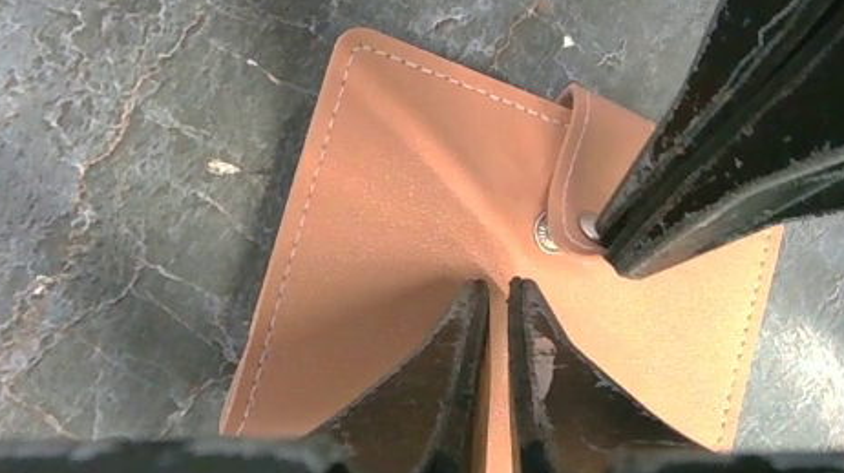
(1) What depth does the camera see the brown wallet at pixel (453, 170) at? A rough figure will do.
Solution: It's roughly 15 cm from the lens.
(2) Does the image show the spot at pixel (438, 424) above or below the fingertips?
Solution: The spot at pixel (438, 424) appears below the fingertips in the image.
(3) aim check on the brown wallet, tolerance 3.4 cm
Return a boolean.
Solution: True
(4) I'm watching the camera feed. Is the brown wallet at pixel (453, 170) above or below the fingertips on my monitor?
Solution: The brown wallet at pixel (453, 170) appears above the fingertips in the frame.
